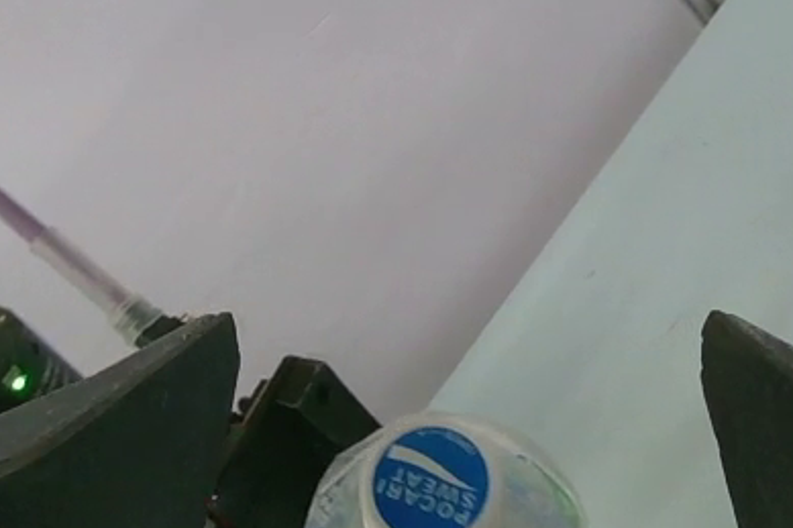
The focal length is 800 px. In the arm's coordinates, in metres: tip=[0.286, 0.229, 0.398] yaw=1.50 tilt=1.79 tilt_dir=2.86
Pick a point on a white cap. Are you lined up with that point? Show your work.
White cap: at (431, 484)
Spot straight below the gripper: below the picture
Offset right in the picture ≈ -0.037 m
Offset up in the picture ≈ 0.003 m
Picture right, in the arm's axes = (cos(yaw), sin(yaw)) = (cos(1.50), sin(1.50)) = (0.071, 0.997)
Picture up, in the arm's axes = (-sin(yaw), cos(yaw)) = (-0.997, 0.071)
Move = offset right × picture right + offset up × picture up = -0.037 × (0.071, 0.997) + 0.003 × (-0.997, 0.071) = (-0.006, -0.037) m
Goal = tip + move = (0.286, 0.229) + (-0.006, -0.037) = (0.280, 0.192) m
Distance to move = √((-0.006)² + (-0.037)²) = 0.037 m
Lined up (within 0.02 m)? 0.037 ≥ 0.02, so no
